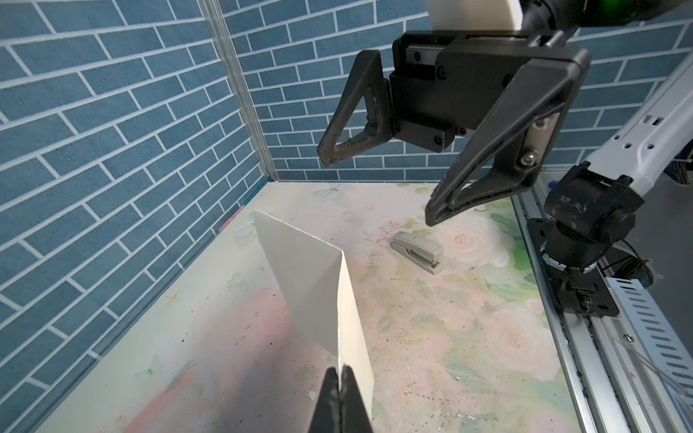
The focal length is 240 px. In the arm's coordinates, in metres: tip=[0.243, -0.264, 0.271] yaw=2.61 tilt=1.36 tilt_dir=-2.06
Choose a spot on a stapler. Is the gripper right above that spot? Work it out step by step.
Stapler: pixel (422, 250)
Where the gripper would land: below the image
Offset right in the image: about 0.125 m
Offset up in the image: about 0.288 m
Image right, in the arm's axes = (cos(yaw), sin(yaw)) = (cos(2.61), sin(2.61)) = (-0.862, 0.507)
Image up, in the arm's axes = (-sin(yaw), cos(yaw)) = (-0.507, -0.862)
Move = offset right * image right + offset up * image up = 0.125 * (-0.862, 0.507) + 0.288 * (-0.507, -0.862) = (-0.254, -0.185) m
Target = tip + move = (0.243, -0.264) + (-0.254, -0.185) = (-0.011, -0.449) m
Distance to move = sqrt((-0.254)^2 + (-0.185)^2) = 0.314 m
Lined up (within 0.02 m)? 0.314 >= 0.02, so no
